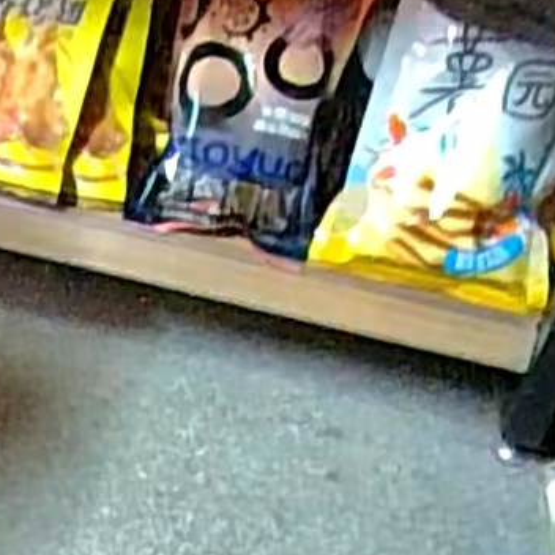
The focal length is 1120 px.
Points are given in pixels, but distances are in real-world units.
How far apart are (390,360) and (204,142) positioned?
9.68 inches

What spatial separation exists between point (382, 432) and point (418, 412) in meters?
0.038

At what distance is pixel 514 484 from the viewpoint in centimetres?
87.9

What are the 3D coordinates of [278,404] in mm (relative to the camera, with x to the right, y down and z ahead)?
(0, 102, 900)

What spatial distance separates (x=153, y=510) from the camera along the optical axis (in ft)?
2.655

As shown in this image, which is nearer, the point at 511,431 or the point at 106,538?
the point at 106,538

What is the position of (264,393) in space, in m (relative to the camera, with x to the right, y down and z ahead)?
(-0.011, 0.093, 0.904)

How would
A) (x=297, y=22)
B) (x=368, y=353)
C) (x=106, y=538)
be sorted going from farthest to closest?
1. (x=368, y=353)
2. (x=297, y=22)
3. (x=106, y=538)

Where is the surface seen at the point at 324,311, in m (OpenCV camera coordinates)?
(0.034, 0.025, 0.843)

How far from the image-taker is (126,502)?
2.654 feet

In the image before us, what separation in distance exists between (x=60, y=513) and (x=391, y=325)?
0.912ft

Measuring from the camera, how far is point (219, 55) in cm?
85.2

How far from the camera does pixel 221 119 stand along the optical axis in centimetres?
86.4

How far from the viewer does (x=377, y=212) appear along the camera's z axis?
33.10 inches

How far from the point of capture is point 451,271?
0.832 metres

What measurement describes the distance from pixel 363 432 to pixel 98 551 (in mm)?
242

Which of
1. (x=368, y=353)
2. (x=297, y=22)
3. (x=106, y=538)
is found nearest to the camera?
(x=106, y=538)

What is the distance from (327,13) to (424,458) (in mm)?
355

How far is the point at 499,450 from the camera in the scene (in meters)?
0.904

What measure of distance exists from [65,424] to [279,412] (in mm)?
172

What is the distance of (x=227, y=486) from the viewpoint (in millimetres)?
836

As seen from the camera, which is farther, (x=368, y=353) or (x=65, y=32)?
(x=368, y=353)
